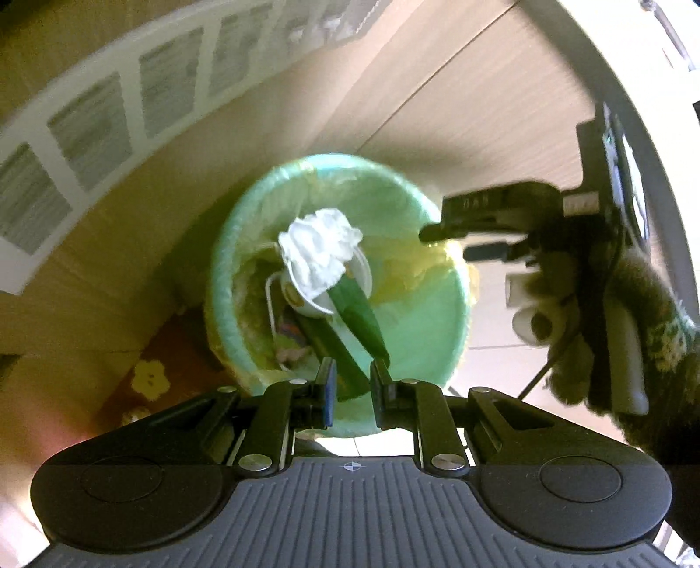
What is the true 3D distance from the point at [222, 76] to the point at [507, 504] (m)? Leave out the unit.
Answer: 0.172
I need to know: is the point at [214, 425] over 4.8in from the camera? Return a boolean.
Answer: False
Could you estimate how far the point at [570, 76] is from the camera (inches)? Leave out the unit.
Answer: 7.3
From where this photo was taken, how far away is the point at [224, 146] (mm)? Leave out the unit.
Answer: 191
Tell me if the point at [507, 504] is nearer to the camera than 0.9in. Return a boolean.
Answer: False
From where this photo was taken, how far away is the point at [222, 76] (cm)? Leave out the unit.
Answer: 11.5
